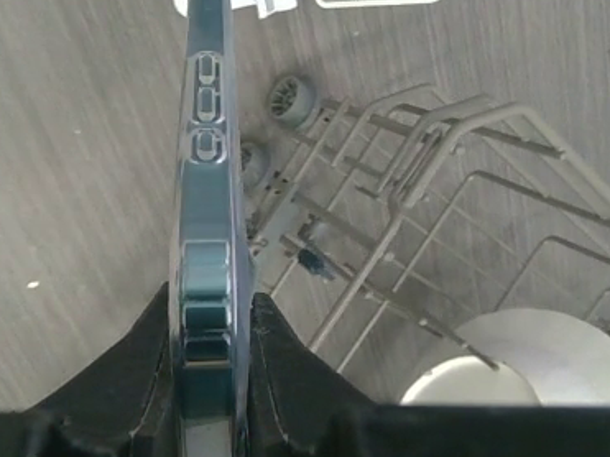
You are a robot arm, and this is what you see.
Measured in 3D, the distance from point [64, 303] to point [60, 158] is 3.6 inches.
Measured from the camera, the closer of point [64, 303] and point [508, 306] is point [64, 303].
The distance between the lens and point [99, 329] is 15.8 inches.
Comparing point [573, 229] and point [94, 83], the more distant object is point [573, 229].
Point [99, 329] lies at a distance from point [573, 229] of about 16.4 inches.
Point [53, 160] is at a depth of 13.6 inches.
